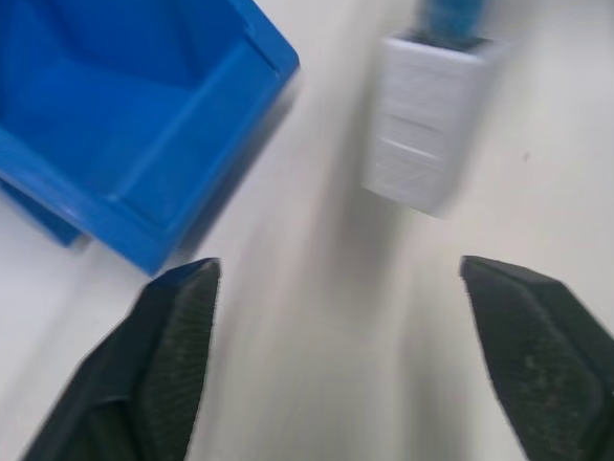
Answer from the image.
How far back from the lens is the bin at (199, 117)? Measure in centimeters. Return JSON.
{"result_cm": 15.9}

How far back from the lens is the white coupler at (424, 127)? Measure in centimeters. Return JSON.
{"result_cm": 9.3}

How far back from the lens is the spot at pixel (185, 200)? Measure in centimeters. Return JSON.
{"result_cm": 15.5}

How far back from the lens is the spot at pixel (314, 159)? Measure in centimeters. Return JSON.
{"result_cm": 19.6}

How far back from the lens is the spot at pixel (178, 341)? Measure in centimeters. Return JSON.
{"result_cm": 7.1}

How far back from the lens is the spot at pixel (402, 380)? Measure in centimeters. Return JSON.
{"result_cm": 13.5}

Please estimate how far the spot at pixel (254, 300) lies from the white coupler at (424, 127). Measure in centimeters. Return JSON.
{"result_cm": 9.5}

